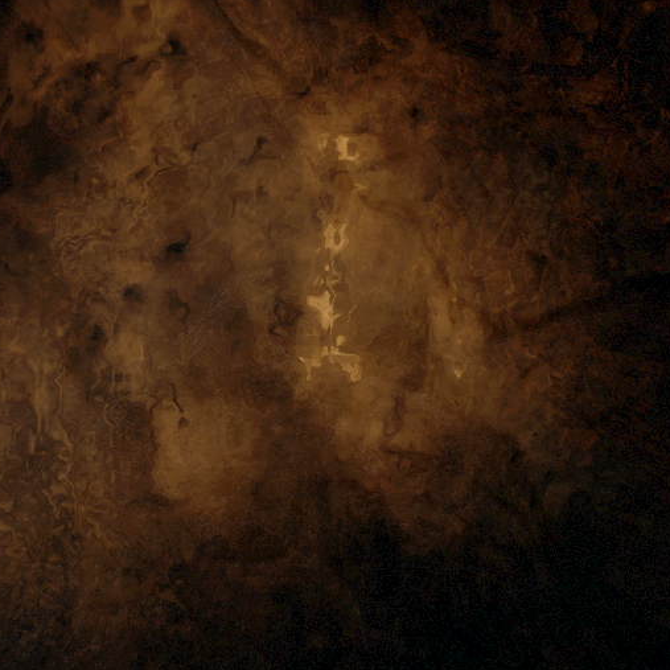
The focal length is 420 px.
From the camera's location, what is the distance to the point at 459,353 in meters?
3.49

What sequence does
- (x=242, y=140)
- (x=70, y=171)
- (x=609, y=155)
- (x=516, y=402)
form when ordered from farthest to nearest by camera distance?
(x=242, y=140) > (x=70, y=171) > (x=516, y=402) > (x=609, y=155)

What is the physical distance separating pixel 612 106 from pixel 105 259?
4.51 metres

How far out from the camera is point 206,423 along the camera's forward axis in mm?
3751

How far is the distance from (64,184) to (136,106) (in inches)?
40.1

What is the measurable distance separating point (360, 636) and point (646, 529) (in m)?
1.62

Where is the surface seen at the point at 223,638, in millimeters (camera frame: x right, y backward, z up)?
(-654, -2456, -1795)

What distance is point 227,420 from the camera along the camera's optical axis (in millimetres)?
3699

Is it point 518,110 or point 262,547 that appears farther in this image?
point 262,547

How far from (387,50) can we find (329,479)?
295 centimetres

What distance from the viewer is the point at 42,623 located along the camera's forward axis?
2.81 metres

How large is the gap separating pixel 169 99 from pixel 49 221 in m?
1.71

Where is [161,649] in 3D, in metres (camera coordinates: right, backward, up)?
(-1.04, -2.49, -1.89)

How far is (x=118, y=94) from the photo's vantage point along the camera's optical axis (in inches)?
153

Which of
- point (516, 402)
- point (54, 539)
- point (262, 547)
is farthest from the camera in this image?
point (54, 539)

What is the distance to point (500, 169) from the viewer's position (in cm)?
280

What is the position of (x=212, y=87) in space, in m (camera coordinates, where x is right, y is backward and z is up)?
(-1.25, -4.37, 2.51)

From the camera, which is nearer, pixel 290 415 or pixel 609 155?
pixel 609 155

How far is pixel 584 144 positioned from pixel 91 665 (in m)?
4.18

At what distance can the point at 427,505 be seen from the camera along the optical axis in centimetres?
280

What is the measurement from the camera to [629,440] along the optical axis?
7.23ft

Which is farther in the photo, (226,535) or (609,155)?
(226,535)

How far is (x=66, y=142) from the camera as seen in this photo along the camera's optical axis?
12.8ft
